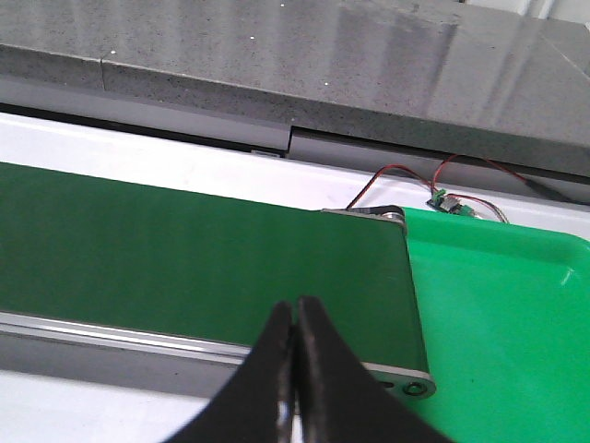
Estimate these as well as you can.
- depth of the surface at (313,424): 7.1 cm
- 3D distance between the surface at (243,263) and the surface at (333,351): 26.9 cm
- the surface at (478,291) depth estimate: 45.4 cm
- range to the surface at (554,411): 36.0 cm
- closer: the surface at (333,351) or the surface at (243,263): The surface at (333,351)
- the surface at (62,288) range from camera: 30.8 cm
